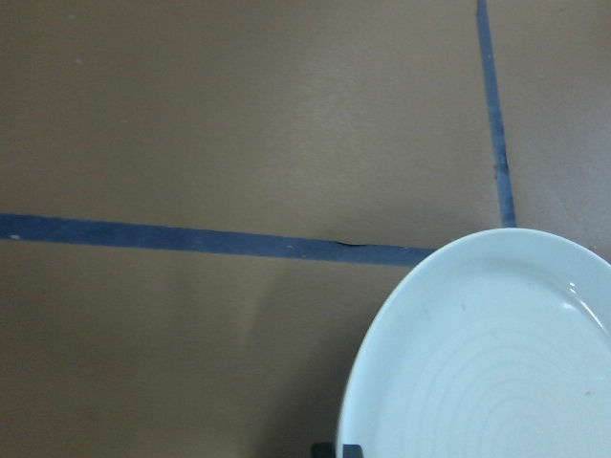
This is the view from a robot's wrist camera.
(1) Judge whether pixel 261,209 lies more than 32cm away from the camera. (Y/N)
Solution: N
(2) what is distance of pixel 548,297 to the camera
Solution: 0.212m
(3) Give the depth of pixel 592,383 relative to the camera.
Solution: 0.213m
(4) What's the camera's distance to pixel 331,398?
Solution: 0.187m
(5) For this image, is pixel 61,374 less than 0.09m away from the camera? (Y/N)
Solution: N
